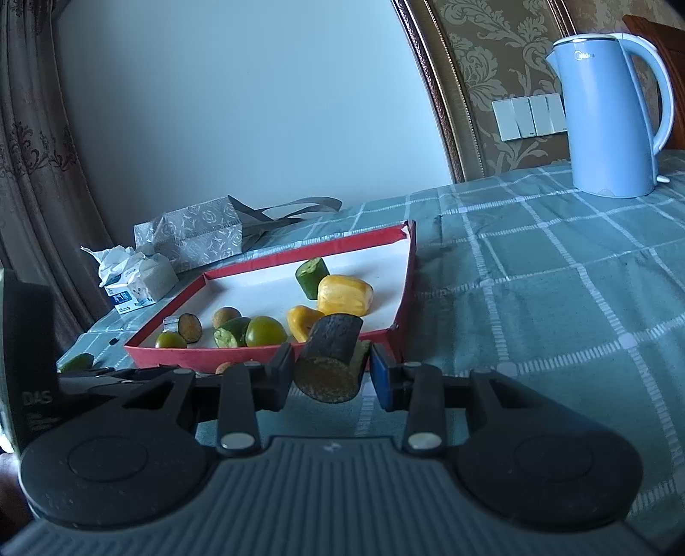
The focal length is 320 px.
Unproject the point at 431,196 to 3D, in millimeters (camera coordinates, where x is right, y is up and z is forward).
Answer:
(181, 136, 542)

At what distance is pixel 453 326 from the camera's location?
0.222 meters

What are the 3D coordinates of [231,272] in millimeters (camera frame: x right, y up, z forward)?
(-144, 0, 447)

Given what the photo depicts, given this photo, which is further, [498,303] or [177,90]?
[177,90]

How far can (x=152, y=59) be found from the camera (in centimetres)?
72.5

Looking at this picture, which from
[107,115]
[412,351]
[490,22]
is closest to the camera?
[412,351]

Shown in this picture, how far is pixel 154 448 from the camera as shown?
4.8 cm

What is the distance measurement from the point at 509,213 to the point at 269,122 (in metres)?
0.635

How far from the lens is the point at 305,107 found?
2.346ft

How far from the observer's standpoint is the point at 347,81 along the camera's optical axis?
2.169 ft

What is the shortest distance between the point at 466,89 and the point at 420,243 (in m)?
0.415

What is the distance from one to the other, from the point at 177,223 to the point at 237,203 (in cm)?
14.5

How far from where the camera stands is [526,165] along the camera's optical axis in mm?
577

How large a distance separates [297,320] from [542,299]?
0.189m

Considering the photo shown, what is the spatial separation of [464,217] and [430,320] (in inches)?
8.78

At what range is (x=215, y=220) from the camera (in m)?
0.586

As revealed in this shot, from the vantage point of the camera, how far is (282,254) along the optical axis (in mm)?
411

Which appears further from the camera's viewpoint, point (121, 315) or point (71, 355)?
point (121, 315)

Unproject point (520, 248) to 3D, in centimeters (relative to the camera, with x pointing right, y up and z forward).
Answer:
(19.3, 2.5, 28.3)

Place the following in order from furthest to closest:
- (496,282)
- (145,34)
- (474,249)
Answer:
(145,34), (474,249), (496,282)

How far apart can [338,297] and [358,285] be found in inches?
0.78

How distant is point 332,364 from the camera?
0.383ft

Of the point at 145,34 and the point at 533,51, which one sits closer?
the point at 533,51
